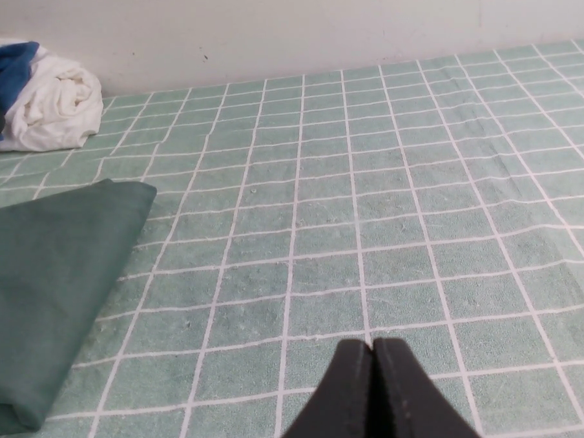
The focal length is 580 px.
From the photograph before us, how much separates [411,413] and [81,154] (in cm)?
59.6

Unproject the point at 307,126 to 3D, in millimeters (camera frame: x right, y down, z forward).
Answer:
(16, -94, 602)

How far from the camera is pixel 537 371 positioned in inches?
11.28

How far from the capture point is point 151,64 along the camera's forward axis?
2.505 ft

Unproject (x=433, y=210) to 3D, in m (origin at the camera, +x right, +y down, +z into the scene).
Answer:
(0.106, -0.007, 0.430)

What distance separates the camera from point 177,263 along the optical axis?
425mm

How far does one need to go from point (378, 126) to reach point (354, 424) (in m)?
0.513

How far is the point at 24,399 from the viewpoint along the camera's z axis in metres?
0.302

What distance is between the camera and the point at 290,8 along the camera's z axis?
712 millimetres

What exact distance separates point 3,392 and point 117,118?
457 mm

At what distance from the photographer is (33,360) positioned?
0.319m

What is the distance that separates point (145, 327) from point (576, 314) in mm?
255

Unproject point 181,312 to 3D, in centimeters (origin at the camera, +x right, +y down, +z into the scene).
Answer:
(-6.9, 5.9, 37.8)

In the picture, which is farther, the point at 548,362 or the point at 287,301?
the point at 287,301

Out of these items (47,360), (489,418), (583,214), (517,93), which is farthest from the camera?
(517,93)

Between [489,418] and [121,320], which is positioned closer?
[489,418]

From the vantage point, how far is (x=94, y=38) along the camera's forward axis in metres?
0.751

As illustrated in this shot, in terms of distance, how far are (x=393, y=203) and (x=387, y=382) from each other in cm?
36.3

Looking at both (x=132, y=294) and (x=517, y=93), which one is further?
(x=517, y=93)

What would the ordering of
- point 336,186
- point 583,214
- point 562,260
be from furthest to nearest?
point 336,186 > point 583,214 > point 562,260

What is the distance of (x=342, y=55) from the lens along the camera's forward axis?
2.427 feet

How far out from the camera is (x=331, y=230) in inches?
16.94

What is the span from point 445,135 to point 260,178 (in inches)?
6.88
